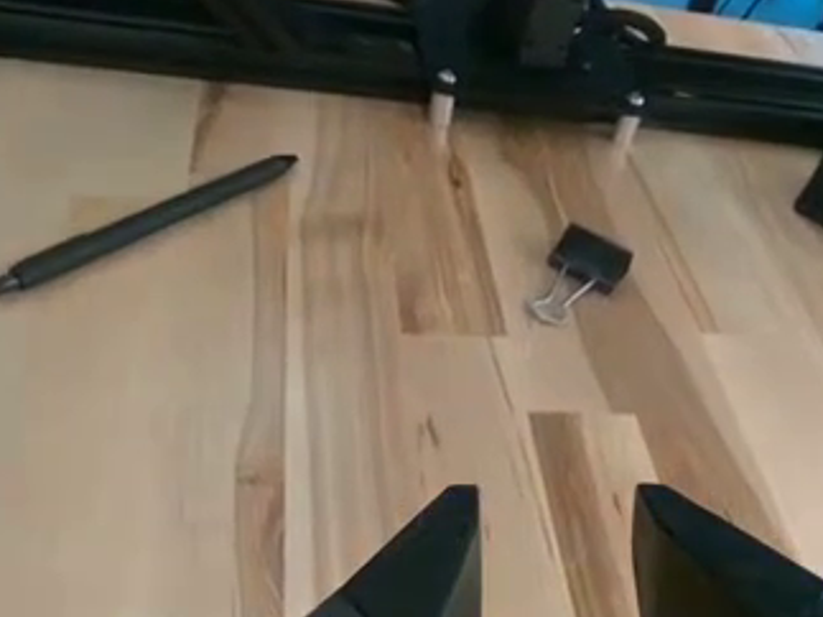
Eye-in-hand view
To drag a cursor across this photo from the black pen at (143,225) to the binder clip at (582,268), which way would you move the mouse, right or left?
right

Does the black pen at (143,225) fall inside the right half of the frame?
no

